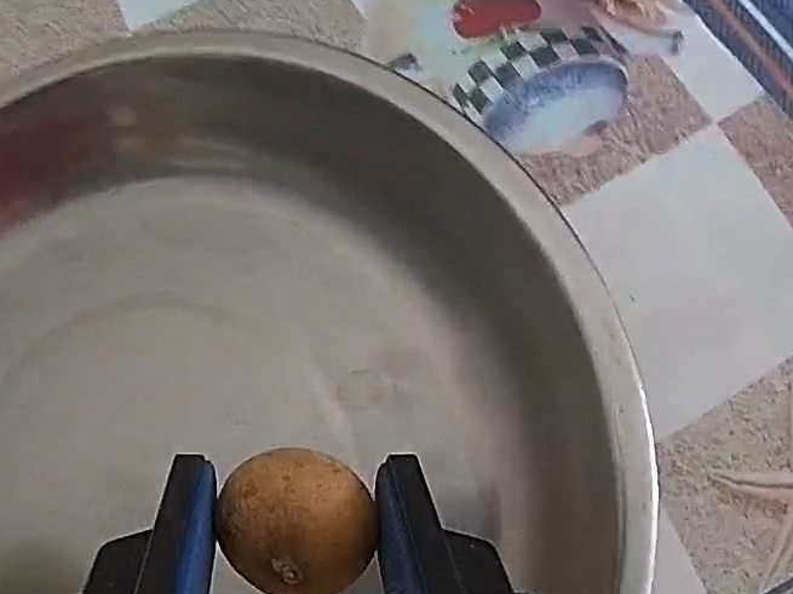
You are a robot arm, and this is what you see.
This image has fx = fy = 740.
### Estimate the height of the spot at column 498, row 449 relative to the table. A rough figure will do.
about 0 in

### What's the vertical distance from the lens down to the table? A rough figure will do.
about 7 in

